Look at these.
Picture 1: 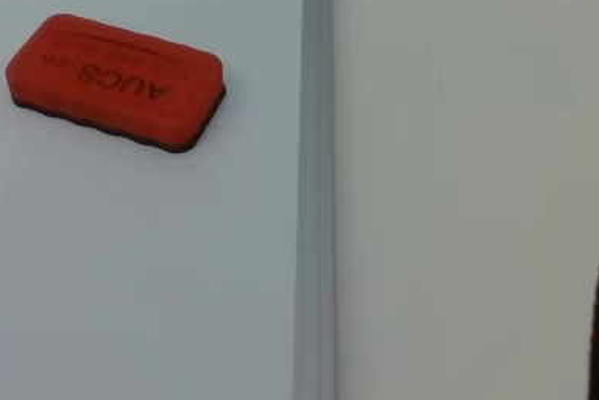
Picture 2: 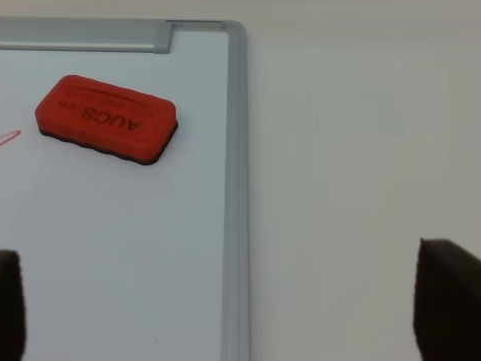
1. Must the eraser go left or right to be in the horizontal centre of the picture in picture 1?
Right
